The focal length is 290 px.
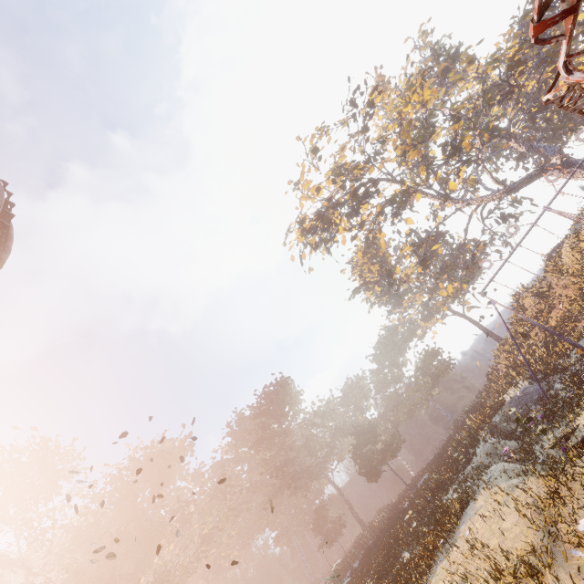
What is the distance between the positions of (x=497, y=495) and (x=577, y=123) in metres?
65.7

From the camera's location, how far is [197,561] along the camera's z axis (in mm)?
39500

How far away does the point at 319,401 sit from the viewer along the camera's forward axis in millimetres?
54281

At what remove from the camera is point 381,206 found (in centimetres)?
2947

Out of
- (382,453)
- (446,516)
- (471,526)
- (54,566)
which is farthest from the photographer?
(54,566)

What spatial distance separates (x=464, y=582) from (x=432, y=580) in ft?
6.48

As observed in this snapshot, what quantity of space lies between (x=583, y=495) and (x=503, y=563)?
2.47 metres

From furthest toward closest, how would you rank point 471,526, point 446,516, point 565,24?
point 446,516, point 471,526, point 565,24

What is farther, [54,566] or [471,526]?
[54,566]

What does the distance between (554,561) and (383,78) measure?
52662mm

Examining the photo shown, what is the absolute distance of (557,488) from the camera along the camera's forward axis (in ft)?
24.1

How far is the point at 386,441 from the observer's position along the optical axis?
3441 centimetres

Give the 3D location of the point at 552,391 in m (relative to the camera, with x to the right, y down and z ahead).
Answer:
(15.78, 6.05, 17.69)

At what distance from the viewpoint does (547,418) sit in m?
14.2

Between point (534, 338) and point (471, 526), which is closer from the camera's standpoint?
point (471, 526)

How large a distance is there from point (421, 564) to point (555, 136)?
58335mm

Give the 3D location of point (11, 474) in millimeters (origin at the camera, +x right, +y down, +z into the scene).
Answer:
(-39308, 25630, 40906)

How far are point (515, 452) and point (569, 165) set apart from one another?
29212 mm

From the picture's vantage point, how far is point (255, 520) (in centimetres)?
5488

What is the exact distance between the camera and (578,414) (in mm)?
11758

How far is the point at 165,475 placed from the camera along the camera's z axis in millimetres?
51938

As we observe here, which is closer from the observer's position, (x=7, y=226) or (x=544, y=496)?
(x=544, y=496)

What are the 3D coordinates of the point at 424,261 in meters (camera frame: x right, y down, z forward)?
(14.91, -3.43, 32.78)
